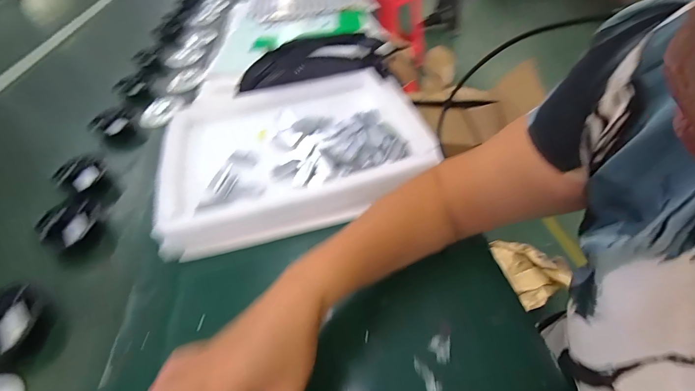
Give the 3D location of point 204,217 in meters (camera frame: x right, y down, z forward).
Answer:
(-0.171, 0.027, 0.397)

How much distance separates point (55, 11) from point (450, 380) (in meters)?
2.001

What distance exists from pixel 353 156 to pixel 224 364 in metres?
0.309

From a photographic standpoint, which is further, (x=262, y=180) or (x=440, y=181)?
(x=262, y=180)

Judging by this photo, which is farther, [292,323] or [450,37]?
[450,37]

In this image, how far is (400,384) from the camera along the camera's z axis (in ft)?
0.950

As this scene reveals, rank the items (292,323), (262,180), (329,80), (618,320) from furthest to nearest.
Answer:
(329,80) > (262,180) > (292,323) > (618,320)

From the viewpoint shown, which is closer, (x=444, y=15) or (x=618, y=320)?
(x=618, y=320)

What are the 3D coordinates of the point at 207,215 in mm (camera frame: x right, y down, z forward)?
(-170, 24, 403)

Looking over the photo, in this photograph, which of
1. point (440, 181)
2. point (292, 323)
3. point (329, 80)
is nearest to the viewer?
point (292, 323)

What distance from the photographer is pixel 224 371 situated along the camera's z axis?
219 millimetres

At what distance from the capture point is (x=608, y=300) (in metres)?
0.186

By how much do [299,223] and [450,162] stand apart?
7.81 inches

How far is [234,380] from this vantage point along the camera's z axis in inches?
8.46

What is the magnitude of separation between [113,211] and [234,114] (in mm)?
239

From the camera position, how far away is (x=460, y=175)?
1.033 feet

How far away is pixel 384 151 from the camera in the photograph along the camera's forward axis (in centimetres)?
45.9

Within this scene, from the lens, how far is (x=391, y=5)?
6.039ft

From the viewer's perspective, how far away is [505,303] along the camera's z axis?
0.326 meters

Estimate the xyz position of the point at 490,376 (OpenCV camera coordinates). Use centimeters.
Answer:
(12.4, 15.7, 28.9)

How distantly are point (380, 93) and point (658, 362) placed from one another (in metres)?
0.555

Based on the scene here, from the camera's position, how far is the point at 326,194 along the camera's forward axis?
16.18 inches

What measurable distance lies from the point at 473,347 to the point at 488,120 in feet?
3.390
